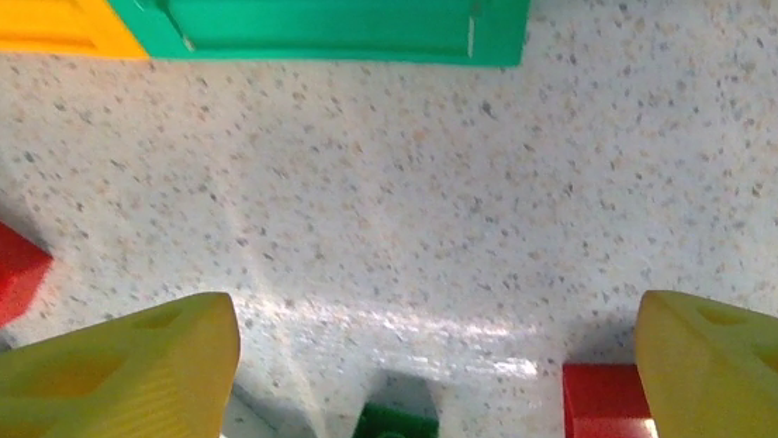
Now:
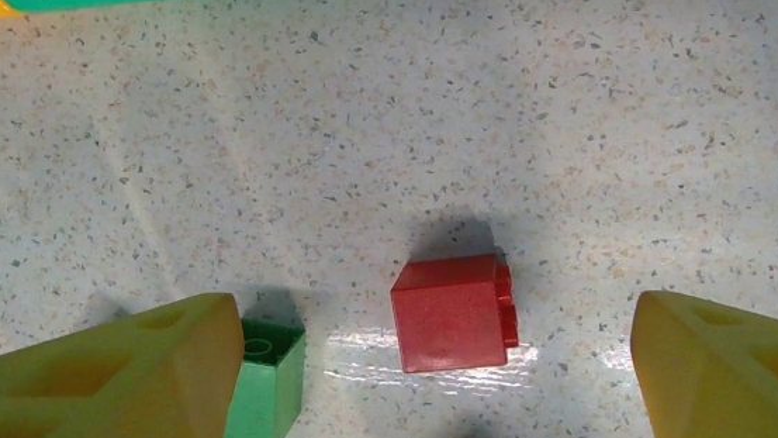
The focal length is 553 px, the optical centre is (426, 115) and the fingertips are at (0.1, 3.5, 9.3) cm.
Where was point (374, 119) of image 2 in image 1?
[547, 207]
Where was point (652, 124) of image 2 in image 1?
out of view
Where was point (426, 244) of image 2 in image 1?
[589, 346]
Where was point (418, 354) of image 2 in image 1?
out of view
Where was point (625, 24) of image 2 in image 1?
out of view
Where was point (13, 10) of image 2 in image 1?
[146, 55]
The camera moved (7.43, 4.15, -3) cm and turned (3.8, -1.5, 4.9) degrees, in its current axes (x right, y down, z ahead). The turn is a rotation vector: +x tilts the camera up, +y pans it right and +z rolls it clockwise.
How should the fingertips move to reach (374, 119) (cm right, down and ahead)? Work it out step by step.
Match in image 1: (547, 207)
Lens distortion: small
With the camera's turn undone = (547, 207) rotated by (-3.8, 1.5, -4.9) degrees = (573, 234)
Shift in x = 573 − 374 = 199 px
Pixels from centre = 573 − 426 = 147 px
Depth = (focal length × move right − pixels from centre × move ahead) / shift = (553 × 7.43 − 147 × (-3)) / 199 = (4108.79 − (-441)) / 199 = 4549.79 / 199 = 22.9 cm
Right of the camera = (x − centre x) × depth / focal length = (374 − 426) × 22.9 / 553 = -2.2 cm
Down from the camera = (y − centre y) × depth / focal length = (119 − 115) × 22.9 / 553 = 0.2 cm
From the fingertips = (right, down, depth) − fingertips = (-2.2, 0.2, 22.9) − (0.1, 3.5, 9.3) = (-2.3, -3.3, 13.6) cm
Between the fingers? no
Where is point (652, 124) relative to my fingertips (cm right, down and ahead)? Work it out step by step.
Match in image 1: out of view, so can't triangulate
Estimated depth ≈ 21.3 cm
Right of the camera = (x − centre x) × depth / focal length = (652 − 426) × 21.3 / 553 = 8.7 cm
Down from the camera = (y − centre y) × depth / focal length = (124 − 115) × 21.3 / 553 = 0.3 cm
From the fingertips = (right, down, depth) − fingertips = (8.7, 0.3, 21.3) − (0.1, 3.5, 9.3) = (8.6, -3.2, 12.0) cm
Between the fingers? no
